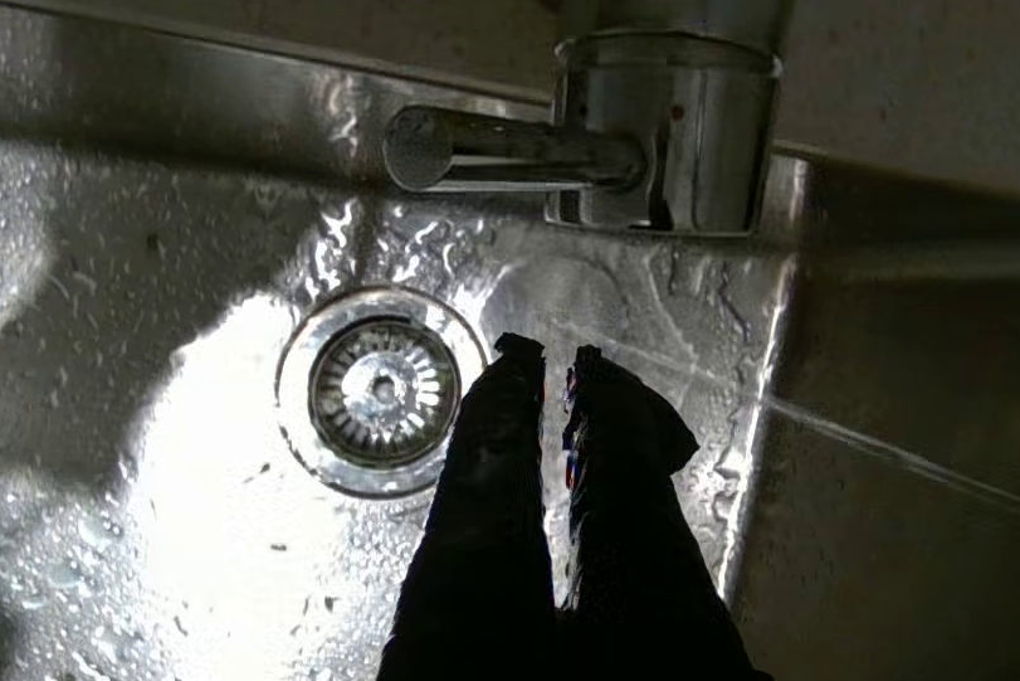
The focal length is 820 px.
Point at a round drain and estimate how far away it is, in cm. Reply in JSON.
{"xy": [384, 351], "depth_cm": 45.9}
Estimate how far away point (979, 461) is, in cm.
36.1
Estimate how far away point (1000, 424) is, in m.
0.353
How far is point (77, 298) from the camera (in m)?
0.415
